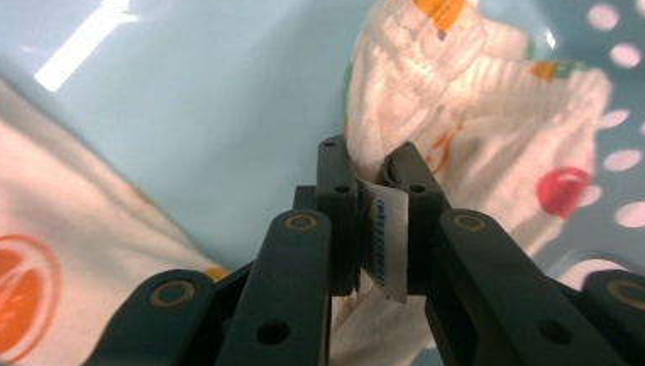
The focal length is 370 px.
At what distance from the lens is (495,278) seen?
0.198 feet

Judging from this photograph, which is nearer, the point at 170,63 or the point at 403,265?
the point at 403,265

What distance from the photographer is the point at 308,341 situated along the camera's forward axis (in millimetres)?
50

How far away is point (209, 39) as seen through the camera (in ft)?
0.389

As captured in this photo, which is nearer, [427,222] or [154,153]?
[427,222]

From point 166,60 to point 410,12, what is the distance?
77 mm

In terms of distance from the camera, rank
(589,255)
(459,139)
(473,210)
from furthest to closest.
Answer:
(589,255) > (459,139) > (473,210)

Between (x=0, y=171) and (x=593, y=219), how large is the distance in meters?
0.218

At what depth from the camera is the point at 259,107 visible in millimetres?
126

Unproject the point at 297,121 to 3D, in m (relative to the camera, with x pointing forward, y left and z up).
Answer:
(0.129, 0.009, 0.022)

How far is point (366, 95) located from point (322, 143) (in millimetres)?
27

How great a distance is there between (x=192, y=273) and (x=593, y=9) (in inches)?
5.46

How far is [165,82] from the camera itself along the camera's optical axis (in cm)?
12.0

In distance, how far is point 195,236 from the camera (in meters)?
0.134

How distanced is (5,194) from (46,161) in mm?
15

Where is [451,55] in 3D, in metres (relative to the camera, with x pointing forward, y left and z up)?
(0.099, -0.035, 0.035)

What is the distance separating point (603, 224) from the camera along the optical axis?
15.4 centimetres

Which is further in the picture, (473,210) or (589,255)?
(589,255)

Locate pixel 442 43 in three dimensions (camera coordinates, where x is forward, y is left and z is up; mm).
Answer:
(98, -33, 38)

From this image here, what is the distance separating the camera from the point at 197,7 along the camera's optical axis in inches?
4.56

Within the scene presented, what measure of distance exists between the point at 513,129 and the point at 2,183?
0.161 metres

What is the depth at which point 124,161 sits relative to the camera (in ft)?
0.409

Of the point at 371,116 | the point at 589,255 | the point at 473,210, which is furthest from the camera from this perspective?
the point at 589,255
